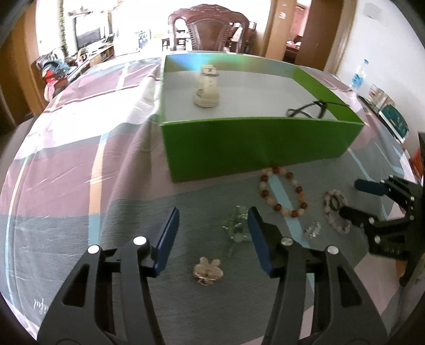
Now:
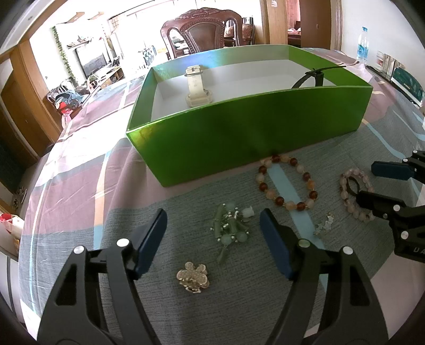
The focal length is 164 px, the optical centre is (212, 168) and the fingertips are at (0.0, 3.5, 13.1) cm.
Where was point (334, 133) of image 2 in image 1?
[323, 156]
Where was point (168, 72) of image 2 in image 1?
[181, 64]
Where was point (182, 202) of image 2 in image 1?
[192, 199]
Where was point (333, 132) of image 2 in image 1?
[322, 155]
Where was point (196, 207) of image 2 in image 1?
[207, 206]
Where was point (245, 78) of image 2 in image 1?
[252, 88]
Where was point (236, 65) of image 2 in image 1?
[245, 73]
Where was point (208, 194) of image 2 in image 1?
[217, 194]
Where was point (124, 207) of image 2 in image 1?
[129, 198]
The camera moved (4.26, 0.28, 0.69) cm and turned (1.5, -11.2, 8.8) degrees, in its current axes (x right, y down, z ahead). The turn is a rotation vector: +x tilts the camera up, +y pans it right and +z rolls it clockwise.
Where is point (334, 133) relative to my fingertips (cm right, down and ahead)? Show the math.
Match in image 1: (323, 156)
Lens distortion: significant, but it mostly cancels in the depth
With the camera's turn undone = (323, 156) rotated by (-1.5, 11.2, -8.8) degrees = (373, 136)
Shift in x = 373 - 334 = 39 px
Pixels from centre = 373 - 212 = 161 px
Depth = (focal length * move right - pixels from centre * move ahead) / shift = (164 * 4.26 - 161 * 0.69) / 39 = (698.64 - 111.09) / 39 = 587.55 / 39 = 15.1 cm
Right of the camera ~ 14.3 cm
Down from the camera ~ -4.2 cm
From the fingertips = (right, down, depth) - fingertips = (14.3, -4.2, 15.1) - (0.0, 3.5, 13.1) = (14.3, -7.7, 2.0) cm
Would the fingertips close on that exact spot? no
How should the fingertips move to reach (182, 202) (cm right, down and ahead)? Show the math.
Match in image 1: (192, 199)
Lens distortion: small
With the camera's turn undone = (192, 199) rotated by (-1.5, 11.2, -8.8) degrees = (229, 204)
Shift in x = 229 - 182 = 47 px
Pixels from centre = 229 - 212 = 17 px
Depth = (focal length * move right - pixels from centre * move ahead) / shift = (164 * 4.26 - 17 * 0.69) / 47 = (698.64 - 11.73) / 47 = 686.91 / 47 = 14.6 cm
Right of the camera = (x - centre x) * depth / focal length = (182 - 212) * 14.6 / 164 = -2.7 cm
Down from the camera = (y - centre y) * depth / focal length = (202 - 168) * 14.6 / 164 = 3.0 cm
From the fingertips = (right, down, depth) - fingertips = (-2.7, 3.0, 14.6) - (0.0, 3.5, 13.1) = (-2.7, -0.5, 1.5) cm
Would the fingertips close on that exact spot? no
